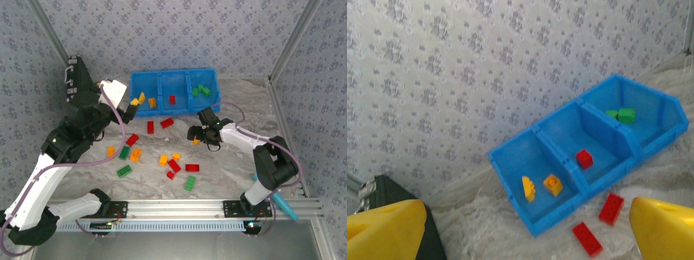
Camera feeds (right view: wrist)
The span of the blue bin at 651,147 from edge to edge is 25.2 centimetres.
From one end to the other, the blue bin at 651,147 is roughly 46.6 centimetres.
